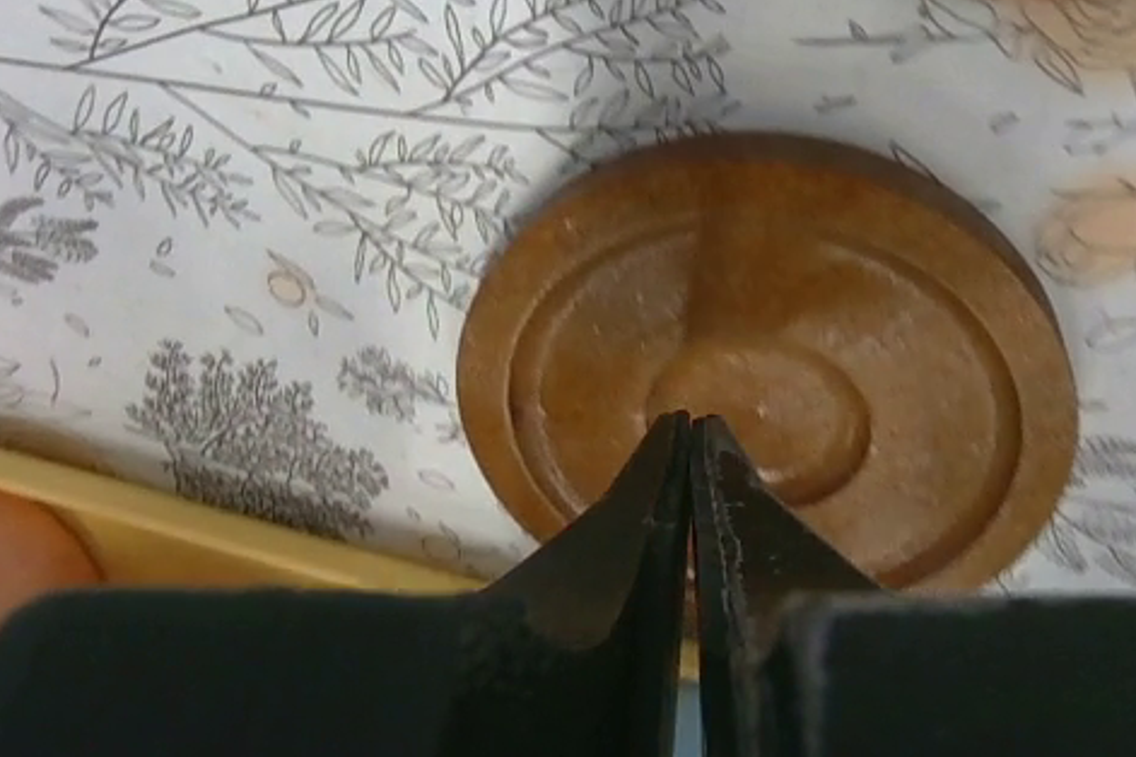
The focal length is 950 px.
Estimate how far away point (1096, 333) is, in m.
0.157
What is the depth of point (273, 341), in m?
0.188
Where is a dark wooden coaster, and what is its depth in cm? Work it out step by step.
Location: (857, 324)
Edges: (467, 312), (1077, 392)
Apparent size = √((1077 - 467)² + (392 - 312)²) = 615 px
True size ≈ 10.2 cm
Distance = focal length × true size / apparent size = 950 × 10.2 / 615 = 15.8 cm
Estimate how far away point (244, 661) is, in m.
0.032
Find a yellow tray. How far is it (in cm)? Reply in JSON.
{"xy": [157, 529], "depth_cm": 20.7}
